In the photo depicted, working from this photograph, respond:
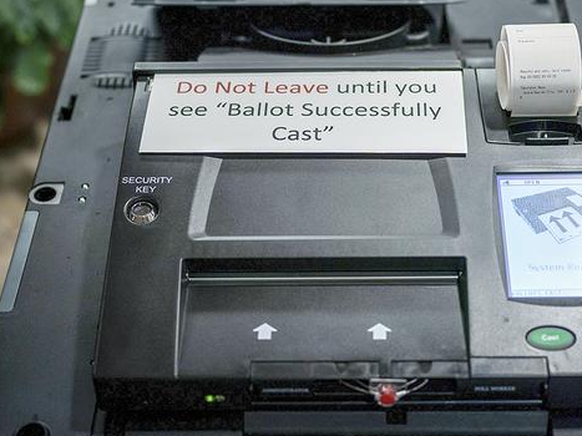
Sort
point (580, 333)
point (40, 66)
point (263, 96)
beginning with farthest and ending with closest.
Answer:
1. point (40, 66)
2. point (263, 96)
3. point (580, 333)

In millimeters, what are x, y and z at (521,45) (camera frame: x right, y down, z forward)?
(160, -120, 711)

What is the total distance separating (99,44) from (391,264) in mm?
371

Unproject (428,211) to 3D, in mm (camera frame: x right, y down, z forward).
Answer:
(89, -4, 676)

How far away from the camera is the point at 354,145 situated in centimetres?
72

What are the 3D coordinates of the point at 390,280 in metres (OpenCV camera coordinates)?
(0.06, 0.04, 0.66)

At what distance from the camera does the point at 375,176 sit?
27.6 inches

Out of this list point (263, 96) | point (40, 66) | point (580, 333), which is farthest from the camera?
point (40, 66)

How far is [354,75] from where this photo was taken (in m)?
0.77

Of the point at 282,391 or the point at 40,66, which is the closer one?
the point at 282,391

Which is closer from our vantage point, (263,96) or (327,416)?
(327,416)

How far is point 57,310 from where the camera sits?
0.71 m

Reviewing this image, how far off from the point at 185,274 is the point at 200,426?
0.09 meters

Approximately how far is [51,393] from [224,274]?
0.42ft

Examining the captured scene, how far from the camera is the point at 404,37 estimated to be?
0.86 metres

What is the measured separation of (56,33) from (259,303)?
115cm

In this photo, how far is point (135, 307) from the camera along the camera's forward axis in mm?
650

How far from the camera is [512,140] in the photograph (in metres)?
0.71

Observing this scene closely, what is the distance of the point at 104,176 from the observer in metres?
0.79

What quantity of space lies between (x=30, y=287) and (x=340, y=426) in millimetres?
239

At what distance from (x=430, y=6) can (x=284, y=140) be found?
0.78 feet

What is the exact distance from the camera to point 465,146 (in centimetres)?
71

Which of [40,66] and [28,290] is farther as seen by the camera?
[40,66]
